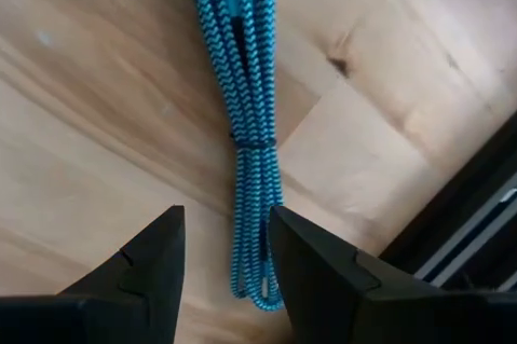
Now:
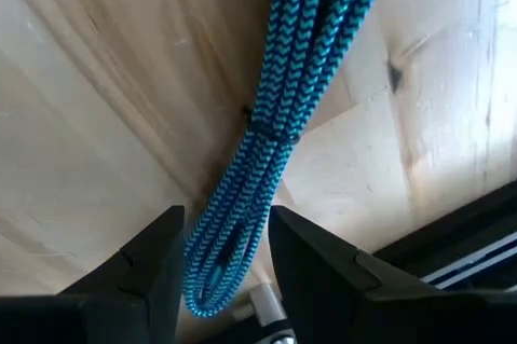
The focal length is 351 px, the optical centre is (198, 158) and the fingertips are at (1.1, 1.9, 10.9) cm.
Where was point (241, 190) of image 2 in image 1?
[250, 193]
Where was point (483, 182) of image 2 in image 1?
[490, 114]
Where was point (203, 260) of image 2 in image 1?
[250, 256]
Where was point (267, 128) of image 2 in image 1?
[247, 142]
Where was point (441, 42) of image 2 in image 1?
[363, 26]
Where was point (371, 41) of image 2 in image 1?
[305, 49]
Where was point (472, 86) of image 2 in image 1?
[415, 44]
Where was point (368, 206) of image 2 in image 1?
[385, 173]
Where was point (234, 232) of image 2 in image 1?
[262, 228]
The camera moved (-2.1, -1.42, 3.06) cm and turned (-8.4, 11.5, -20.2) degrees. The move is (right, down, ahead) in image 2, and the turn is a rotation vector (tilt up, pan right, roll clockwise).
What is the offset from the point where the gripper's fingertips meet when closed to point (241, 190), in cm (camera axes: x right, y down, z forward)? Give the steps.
Same point in image 1: (250, 193)
Lens distortion: small
Corrected for the turn = (250, 193) rotated by (8.4, -11.5, 20.2) degrees = (174, 146)
Disparity in x = 174 - 241 = -67 px
Pixels from centre = 174 - 198 = -24 px
Depth = (focal length * move right - pixels from centre * move ahead) / disparity = (351 * (-2.1) - (-24) * 3.06) / (-67) = (-737.1 - (-73.44)) / (-67) = -663.66 / (-67) = 9.9 cm
Right of the camera = (x - centre x) * depth / focal length = (241 - 198) * 9.9 / 351 = 1.2 cm
Down from the camera = (y - centre y) * depth / focal length = (190 - 158) * 9.9 / 351 = 0.9 cm
Offset = (right, down, depth) - fingertips = (1.2, 0.9, 9.9) - (1.1, 1.9, 10.9) = (0.1, -1.0, -1.0) cm
Between the fingers? maybe
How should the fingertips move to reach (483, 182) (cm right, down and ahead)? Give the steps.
Same point in image 1: (490, 114)
Lens distortion: small
Corrected for the turn = (490, 114) rotated by (8.4, -11.5, 20.2) degrees = (395, 152)
Disparity in x = 395 - 483 = -88 px
Pixels from centre = 395 - 198 = 197 px
Depth = (focal length * move right - pixels from centre * move ahead) / disparity = (351 * (-2.1) - 197 * 3.06) / (-88) = (-737.1 - 602.82) / (-88) = -1339.92 / (-88) = 15.2 cm
Right of the camera: about 12.5 cm
Down from the camera: about 1.1 cm
Offset = (right, down, depth) - fingertips = (12.5, 1.1, 15.2) - (1.1, 1.9, 10.9) = (11.4, -0.8, 4.3) cm
Between the fingers? no
